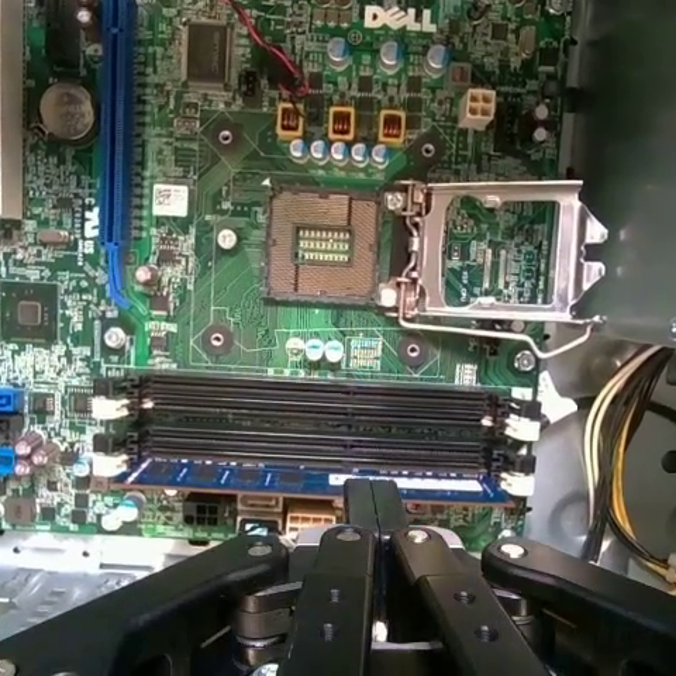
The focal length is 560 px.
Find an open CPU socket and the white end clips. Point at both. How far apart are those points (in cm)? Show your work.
Open CPU socket: pixel (324, 244), depth ≈ 20.8 cm
White end clips: pixel (524, 482), depth ≈ 20.2 cm
Offset in the image plane ≈ 11.4 cm
Depth offset = 20.8 − 20.2 = 0.6 cm
Total distance = √(offset in the image plane² + depth offset²) = √(11.4² + 0.6²) = 11.4 cm
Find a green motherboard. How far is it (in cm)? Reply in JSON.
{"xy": [230, 304], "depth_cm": 21.1}
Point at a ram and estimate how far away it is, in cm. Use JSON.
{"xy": [230, 482], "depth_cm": 18.8}
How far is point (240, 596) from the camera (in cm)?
10.3
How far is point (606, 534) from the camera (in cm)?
23.2
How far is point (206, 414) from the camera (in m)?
0.21
